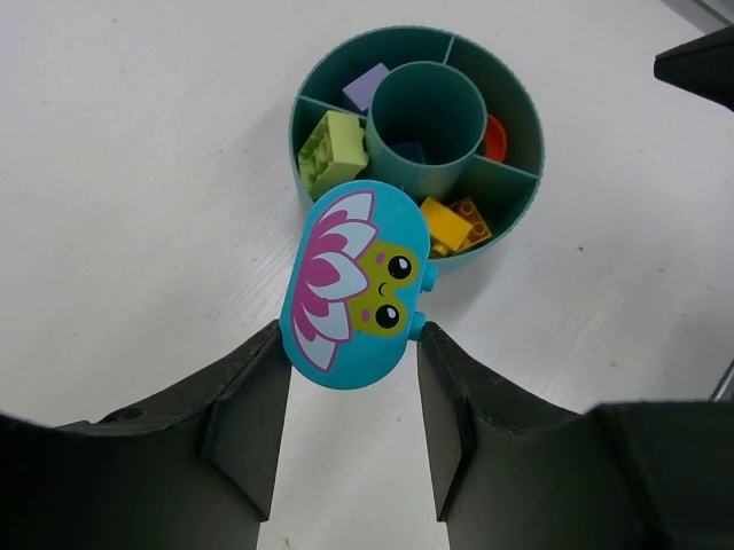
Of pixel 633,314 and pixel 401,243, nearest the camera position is pixel 401,243.
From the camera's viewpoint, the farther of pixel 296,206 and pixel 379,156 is pixel 296,206.
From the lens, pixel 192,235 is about 12.9 inches away.
